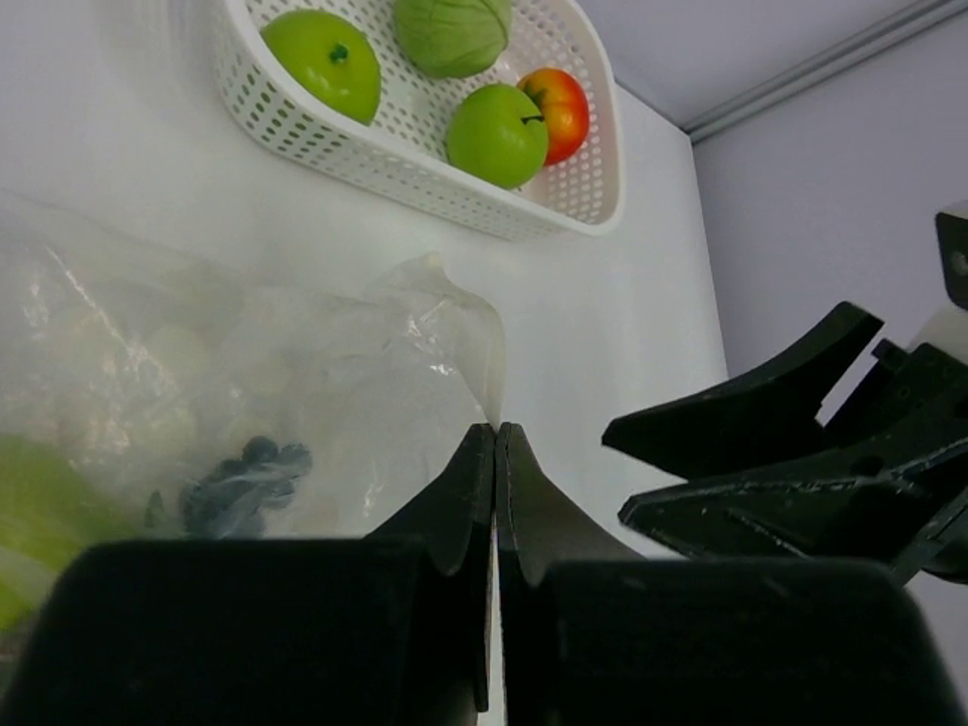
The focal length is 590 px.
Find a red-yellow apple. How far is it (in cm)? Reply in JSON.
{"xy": [563, 111], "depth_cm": 50.5}
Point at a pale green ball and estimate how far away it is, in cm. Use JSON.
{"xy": [451, 31], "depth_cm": 43.7}
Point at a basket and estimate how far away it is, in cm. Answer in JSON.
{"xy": [401, 159], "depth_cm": 35.3}
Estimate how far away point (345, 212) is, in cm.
41.5
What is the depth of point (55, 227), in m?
0.288
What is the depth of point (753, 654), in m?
0.030
